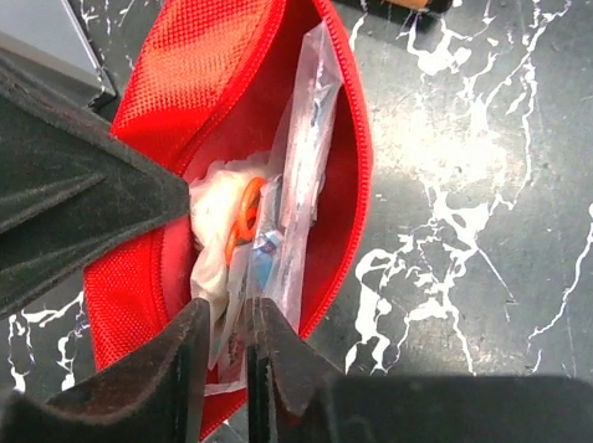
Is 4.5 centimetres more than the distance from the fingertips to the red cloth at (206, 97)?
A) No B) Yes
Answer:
A
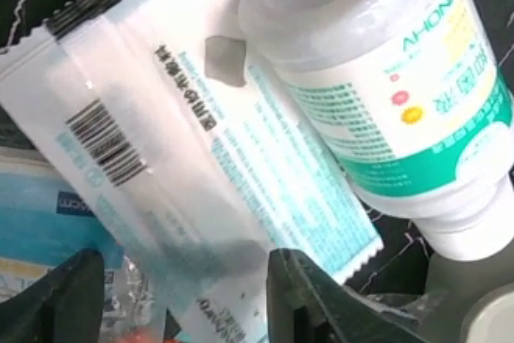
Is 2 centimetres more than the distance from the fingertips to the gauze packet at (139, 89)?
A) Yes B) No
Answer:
B
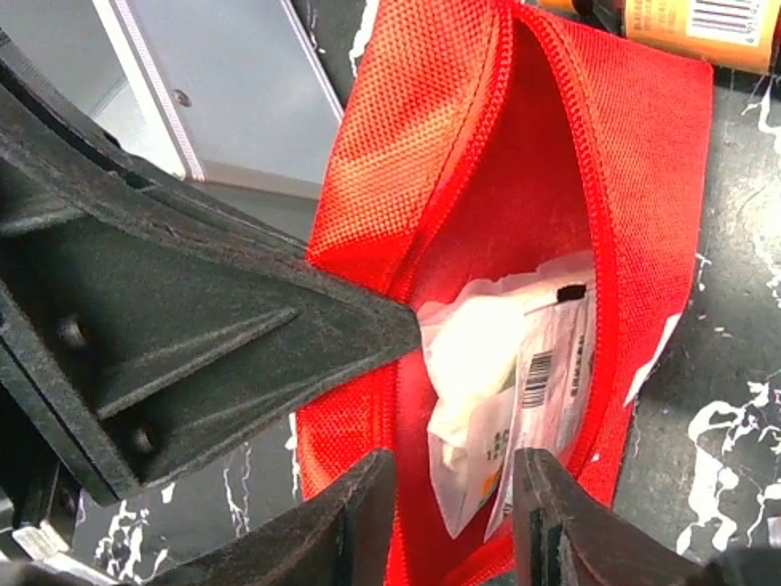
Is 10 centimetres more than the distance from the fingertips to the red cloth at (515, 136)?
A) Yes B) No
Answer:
A
